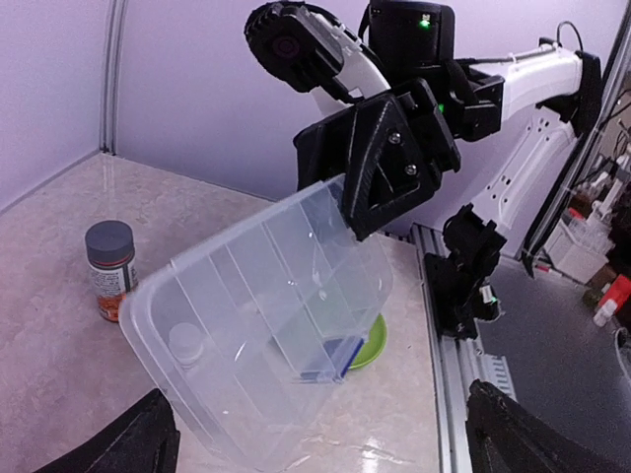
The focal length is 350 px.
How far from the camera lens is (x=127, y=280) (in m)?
0.32

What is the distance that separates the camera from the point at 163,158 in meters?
0.73

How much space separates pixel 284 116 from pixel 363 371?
48.9cm

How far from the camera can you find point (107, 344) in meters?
0.32

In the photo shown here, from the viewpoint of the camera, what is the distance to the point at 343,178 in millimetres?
163

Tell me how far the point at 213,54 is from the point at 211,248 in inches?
25.49

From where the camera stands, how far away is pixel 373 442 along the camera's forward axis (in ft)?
1.02

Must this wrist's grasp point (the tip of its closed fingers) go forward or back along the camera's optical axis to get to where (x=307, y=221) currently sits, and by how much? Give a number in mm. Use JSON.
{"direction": "forward", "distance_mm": 37}

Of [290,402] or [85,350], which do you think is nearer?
[290,402]

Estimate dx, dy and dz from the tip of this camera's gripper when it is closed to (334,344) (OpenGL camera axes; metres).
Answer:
(0.006, 0.011, -0.032)

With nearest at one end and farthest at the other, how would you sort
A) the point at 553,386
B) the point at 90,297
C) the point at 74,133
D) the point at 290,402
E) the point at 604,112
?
the point at 290,402, the point at 90,297, the point at 553,386, the point at 604,112, the point at 74,133

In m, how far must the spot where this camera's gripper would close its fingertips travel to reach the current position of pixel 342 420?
0.27

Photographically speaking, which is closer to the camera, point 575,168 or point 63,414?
point 63,414

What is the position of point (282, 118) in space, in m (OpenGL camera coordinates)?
(-0.067, 0.232, -0.655)

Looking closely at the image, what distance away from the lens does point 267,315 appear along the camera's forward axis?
103 millimetres

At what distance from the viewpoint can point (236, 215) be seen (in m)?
0.59

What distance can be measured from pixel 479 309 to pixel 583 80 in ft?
1.29

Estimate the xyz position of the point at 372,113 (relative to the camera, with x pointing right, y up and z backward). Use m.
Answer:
(0.030, 0.066, -0.177)

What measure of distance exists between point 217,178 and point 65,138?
0.35 meters

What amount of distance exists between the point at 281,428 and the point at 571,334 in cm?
68.6

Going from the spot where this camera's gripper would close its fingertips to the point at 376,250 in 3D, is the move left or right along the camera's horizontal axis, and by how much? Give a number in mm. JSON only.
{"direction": "right", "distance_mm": 28}

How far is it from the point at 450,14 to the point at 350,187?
0.586ft

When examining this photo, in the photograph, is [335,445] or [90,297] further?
[90,297]

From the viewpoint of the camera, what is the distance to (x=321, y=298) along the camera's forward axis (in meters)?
0.13

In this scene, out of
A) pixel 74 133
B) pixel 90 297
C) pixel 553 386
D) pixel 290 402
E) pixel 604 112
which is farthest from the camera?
pixel 74 133

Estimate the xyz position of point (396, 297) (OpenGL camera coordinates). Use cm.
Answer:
(12.2, -9.1, -51.7)

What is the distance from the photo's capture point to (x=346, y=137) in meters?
0.20
